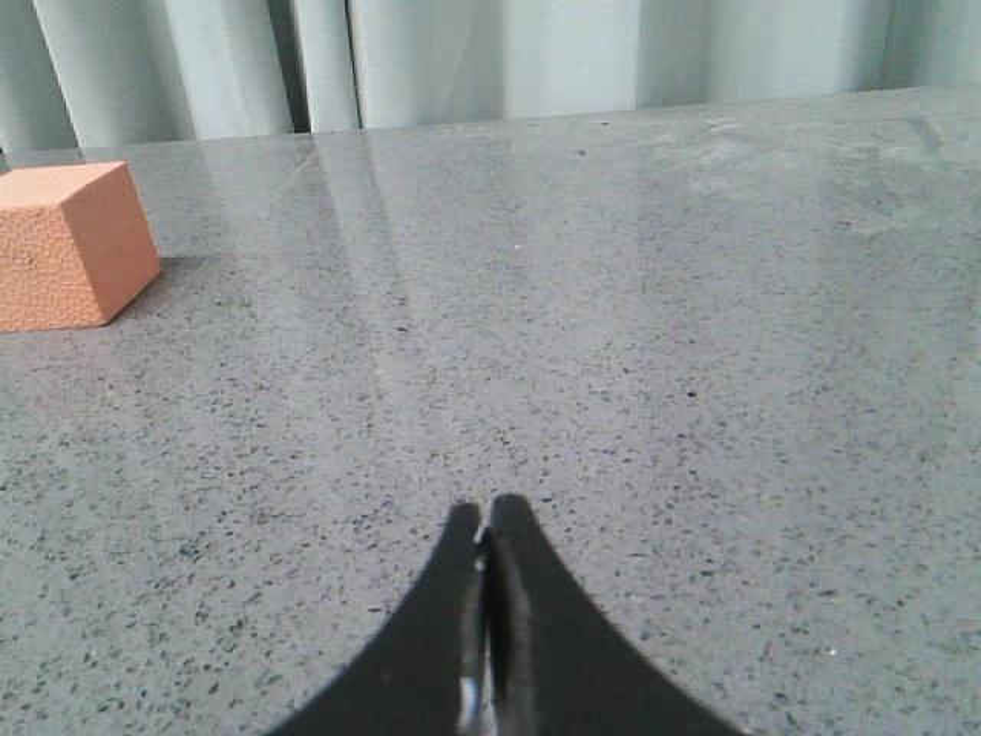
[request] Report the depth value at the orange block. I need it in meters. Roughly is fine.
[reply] Approx. 0.33m
